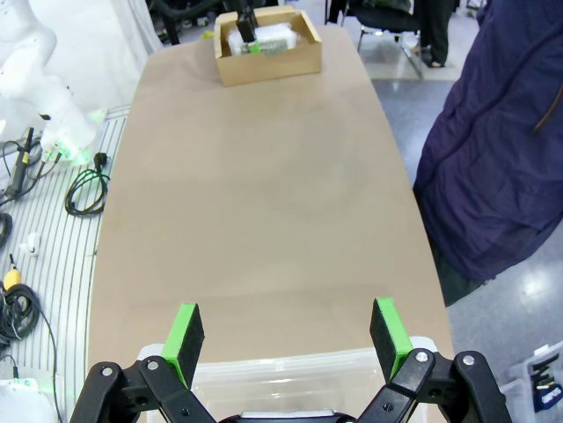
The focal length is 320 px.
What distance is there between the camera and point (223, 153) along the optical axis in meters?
0.621

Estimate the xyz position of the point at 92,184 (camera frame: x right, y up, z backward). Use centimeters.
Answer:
(-52.6, 9.2, -78.1)

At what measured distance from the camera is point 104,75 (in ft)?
5.583

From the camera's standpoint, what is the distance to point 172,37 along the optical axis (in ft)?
6.583

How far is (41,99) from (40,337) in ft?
2.038

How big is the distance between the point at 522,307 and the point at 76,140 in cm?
203.0

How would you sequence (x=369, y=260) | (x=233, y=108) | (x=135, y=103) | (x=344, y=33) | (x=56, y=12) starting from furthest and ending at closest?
(x=56, y=12) > (x=344, y=33) > (x=135, y=103) > (x=233, y=108) > (x=369, y=260)

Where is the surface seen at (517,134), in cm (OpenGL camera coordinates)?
(36.0, 12.7, -38.3)

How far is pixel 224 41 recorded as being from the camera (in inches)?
30.22

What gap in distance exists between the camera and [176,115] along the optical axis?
0.688 m

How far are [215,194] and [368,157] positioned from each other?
29.7 centimetres

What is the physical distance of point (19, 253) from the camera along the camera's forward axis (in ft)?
2.287

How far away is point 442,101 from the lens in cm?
194.0

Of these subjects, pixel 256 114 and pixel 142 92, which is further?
pixel 142 92

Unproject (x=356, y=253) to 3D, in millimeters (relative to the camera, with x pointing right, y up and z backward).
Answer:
(120, -57, -505)

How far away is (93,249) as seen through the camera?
68.9cm

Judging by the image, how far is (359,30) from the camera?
7.755 feet

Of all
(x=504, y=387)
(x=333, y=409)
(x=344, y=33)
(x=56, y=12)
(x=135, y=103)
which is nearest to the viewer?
(x=333, y=409)

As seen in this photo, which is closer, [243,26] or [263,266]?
[263,266]

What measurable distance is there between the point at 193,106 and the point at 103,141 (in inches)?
15.08

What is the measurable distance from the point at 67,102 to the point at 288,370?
0.887 meters

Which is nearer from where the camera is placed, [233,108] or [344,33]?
[233,108]

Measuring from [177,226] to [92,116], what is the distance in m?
0.671
